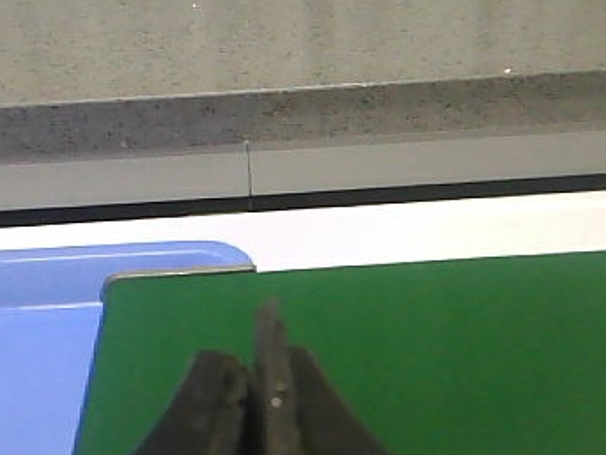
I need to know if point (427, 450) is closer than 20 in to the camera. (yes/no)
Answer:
yes
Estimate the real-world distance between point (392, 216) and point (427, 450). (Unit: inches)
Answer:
11.5
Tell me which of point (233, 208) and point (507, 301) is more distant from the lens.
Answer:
point (233, 208)
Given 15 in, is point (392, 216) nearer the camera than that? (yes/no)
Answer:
no
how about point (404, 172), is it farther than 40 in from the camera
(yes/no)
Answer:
no
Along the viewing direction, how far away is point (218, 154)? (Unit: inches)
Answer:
24.0
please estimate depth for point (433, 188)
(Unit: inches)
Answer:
25.3
